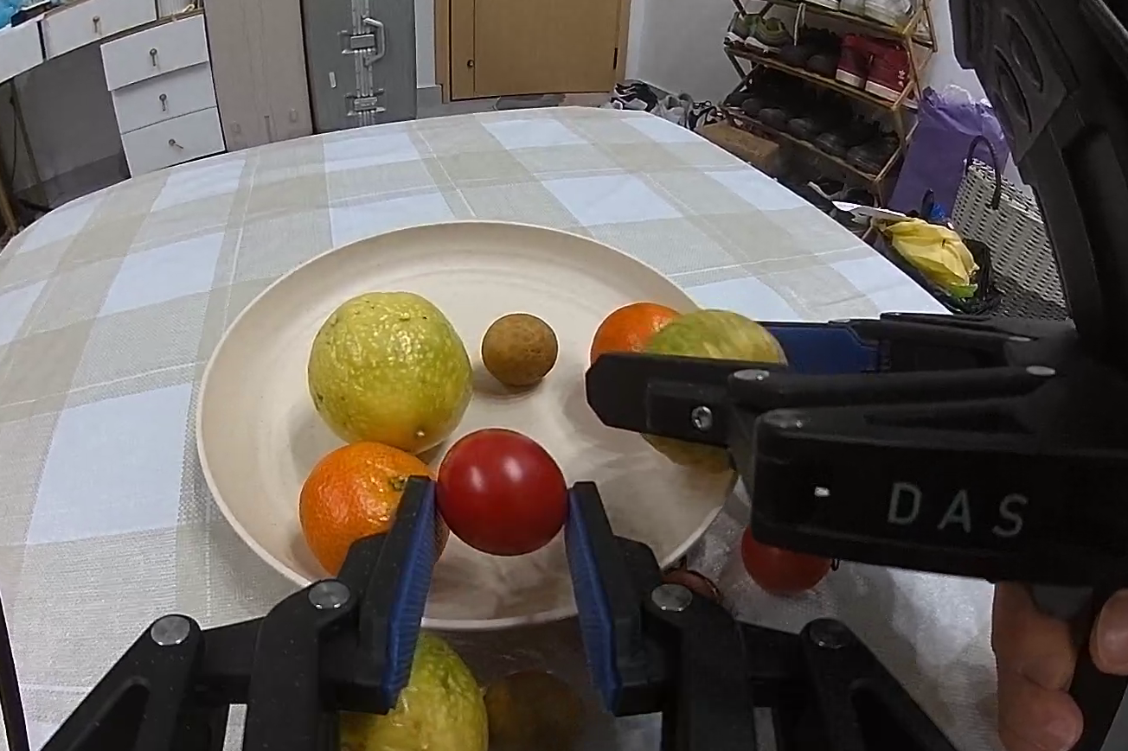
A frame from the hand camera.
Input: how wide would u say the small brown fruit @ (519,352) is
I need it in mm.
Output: around 33 millimetres
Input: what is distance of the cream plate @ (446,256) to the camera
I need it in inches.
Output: around 12 inches
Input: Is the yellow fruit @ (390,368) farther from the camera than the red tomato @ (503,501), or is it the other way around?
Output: the yellow fruit
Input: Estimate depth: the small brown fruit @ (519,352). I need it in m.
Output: around 0.23 metres
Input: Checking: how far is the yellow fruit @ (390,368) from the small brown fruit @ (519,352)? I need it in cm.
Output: around 7 centimetres
